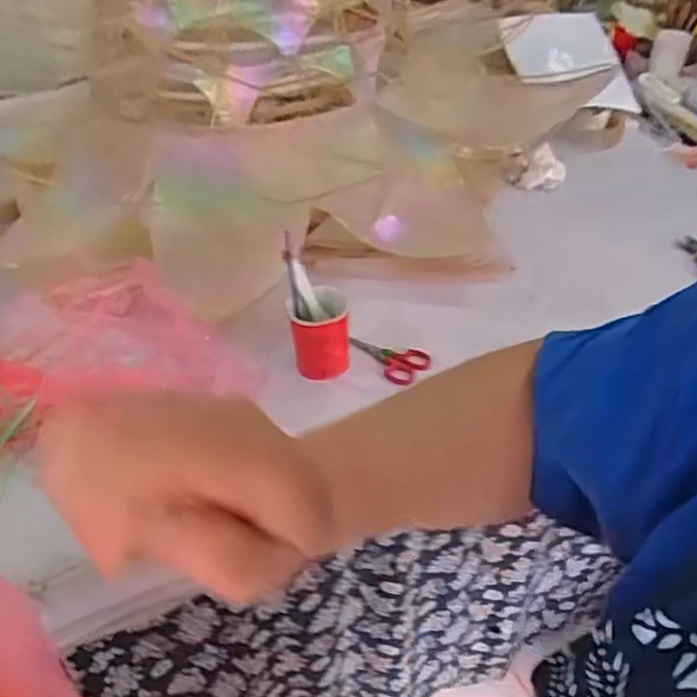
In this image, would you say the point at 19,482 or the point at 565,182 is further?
the point at 565,182

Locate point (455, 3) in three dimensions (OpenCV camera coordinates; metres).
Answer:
(0.229, -0.738, 1.618)

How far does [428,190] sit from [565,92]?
235 mm

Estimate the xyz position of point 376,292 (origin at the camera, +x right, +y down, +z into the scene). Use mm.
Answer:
(40, -79, 1035)

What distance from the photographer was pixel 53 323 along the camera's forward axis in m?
1.002

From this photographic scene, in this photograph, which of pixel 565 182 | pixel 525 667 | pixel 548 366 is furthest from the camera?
pixel 525 667

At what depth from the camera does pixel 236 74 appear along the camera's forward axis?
100.6 cm

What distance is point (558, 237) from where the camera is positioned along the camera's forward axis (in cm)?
114.8

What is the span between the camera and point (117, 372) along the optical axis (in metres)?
0.913

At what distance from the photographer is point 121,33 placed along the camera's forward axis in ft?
3.552

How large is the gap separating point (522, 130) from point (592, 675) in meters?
1.005

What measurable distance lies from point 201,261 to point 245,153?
0.519 feet

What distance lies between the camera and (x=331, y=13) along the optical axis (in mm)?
1002

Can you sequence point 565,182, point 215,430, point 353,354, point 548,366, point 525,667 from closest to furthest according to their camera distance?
point 215,430, point 548,366, point 353,354, point 565,182, point 525,667

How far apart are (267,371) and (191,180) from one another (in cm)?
31.6

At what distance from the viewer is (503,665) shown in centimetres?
129.4

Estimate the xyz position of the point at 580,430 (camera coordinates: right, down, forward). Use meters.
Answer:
(0.099, 0.035, 0.306)

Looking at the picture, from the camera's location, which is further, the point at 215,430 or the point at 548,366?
the point at 548,366

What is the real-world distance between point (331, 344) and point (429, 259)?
25.0 centimetres

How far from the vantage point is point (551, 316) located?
1.039 metres

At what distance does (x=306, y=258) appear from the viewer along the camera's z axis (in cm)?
106.4

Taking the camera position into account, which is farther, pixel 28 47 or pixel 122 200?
pixel 28 47

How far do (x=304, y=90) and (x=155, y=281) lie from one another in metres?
0.333
